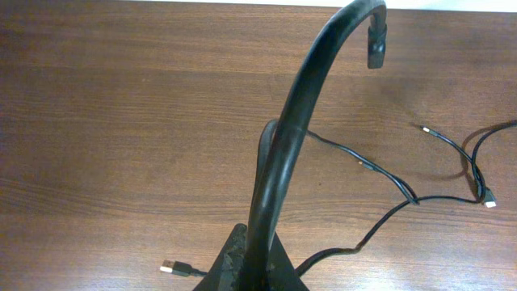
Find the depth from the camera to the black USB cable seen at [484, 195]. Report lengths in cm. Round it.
The depth of the black USB cable seen at [484, 195] is 47 cm.
